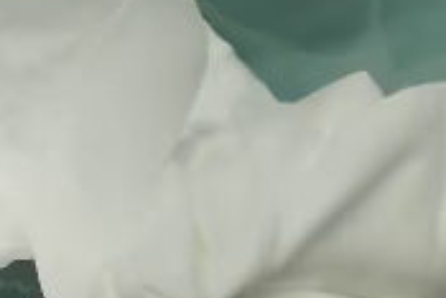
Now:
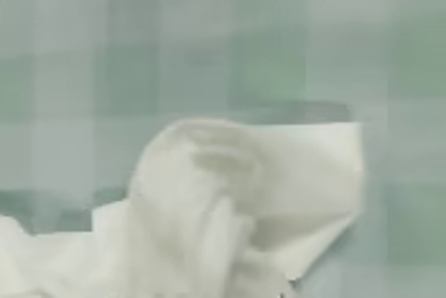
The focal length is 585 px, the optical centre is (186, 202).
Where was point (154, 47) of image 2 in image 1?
out of view
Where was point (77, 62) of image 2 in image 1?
out of view
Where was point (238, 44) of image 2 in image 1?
out of view
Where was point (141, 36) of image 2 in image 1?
out of view
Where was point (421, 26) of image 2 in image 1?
out of view
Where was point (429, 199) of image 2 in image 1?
out of view
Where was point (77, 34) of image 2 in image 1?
out of view
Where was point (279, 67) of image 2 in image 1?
out of view
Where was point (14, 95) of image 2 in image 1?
out of view
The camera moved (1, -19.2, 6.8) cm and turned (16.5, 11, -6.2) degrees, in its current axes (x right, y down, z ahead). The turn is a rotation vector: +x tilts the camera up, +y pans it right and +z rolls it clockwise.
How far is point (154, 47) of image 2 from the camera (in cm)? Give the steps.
Same point in image 1: out of view, so can't triangulate
Depth: about 32.3 cm
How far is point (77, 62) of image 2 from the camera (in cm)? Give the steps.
Same point in image 1: out of view, so can't triangulate
Depth: about 33.9 cm
